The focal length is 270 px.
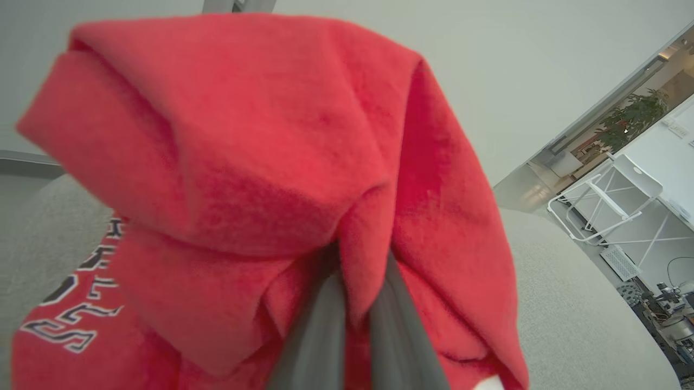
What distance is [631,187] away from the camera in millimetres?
2046

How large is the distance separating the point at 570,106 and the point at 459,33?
49.9cm

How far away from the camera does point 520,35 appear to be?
492 millimetres

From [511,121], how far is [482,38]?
11.79 inches

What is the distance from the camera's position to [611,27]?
536 millimetres

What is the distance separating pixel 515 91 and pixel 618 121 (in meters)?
3.77

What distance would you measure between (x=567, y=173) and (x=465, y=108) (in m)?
3.73

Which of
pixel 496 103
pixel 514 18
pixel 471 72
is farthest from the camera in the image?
pixel 496 103

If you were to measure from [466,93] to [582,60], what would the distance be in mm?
301

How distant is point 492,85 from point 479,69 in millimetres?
70

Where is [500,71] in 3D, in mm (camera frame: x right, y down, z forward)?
(322, -257, 548)

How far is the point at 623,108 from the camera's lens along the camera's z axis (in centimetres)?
298.6

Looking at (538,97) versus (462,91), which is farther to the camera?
(538,97)

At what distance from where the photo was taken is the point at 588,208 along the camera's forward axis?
7.581 feet

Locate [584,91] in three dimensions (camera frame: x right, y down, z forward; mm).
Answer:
(629, -272, 677)

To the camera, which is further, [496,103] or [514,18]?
[496,103]

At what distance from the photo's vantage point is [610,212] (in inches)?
85.53

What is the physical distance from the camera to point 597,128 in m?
3.19

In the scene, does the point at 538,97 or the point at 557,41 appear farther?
the point at 538,97

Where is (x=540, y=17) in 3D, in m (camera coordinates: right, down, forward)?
(0.358, -0.327, 0.471)

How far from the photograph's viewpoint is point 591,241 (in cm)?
225.4

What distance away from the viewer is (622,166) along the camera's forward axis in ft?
6.94

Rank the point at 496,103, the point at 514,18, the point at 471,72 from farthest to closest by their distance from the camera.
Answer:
the point at 496,103 > the point at 471,72 > the point at 514,18
